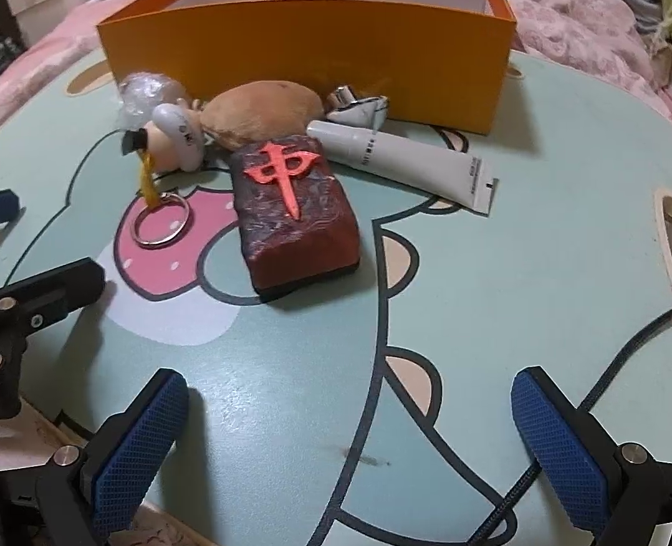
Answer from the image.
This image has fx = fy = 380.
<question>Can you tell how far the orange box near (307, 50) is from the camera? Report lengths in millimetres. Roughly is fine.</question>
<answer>~166 mm.</answer>
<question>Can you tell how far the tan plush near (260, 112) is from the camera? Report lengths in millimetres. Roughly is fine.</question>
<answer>~153 mm.</answer>
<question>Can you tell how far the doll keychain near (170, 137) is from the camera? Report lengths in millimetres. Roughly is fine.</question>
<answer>~154 mm.</answer>
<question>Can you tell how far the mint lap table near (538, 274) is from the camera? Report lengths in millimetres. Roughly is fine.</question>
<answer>~136 mm.</answer>
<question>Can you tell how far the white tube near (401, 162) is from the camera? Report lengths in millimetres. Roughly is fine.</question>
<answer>~155 mm.</answer>
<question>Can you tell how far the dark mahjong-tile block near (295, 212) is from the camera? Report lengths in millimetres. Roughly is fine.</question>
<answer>~119 mm.</answer>
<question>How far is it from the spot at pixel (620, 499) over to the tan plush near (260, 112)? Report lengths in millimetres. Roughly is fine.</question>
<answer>~177 mm.</answer>
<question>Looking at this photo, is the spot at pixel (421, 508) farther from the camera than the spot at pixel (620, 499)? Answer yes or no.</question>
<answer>Yes.</answer>
